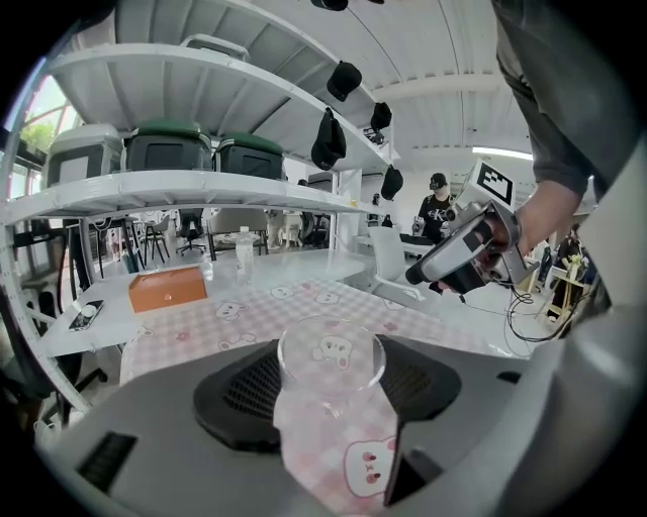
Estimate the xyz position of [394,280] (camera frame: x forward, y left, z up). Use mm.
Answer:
(1107, -522, -144)

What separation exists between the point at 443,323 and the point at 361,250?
1.435 metres

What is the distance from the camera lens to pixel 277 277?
67.1cm

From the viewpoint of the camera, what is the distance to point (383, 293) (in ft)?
3.335

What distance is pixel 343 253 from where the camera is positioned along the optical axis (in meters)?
1.461

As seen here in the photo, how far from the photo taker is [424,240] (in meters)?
1.289

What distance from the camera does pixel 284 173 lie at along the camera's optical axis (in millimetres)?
637

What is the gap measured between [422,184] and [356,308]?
487.5cm

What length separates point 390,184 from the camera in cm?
107.9

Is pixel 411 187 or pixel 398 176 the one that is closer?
pixel 398 176

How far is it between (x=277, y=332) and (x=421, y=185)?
506.3 cm

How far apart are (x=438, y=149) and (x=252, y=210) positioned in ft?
13.506

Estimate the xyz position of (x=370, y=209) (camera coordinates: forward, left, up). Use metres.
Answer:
(0.983, -0.297, 0.355)

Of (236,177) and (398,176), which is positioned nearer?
(236,177)

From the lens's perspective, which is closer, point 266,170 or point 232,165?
point 232,165

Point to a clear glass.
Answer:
[331,369]

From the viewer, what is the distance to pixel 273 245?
378.5 centimetres

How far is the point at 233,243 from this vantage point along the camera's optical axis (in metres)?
1.102
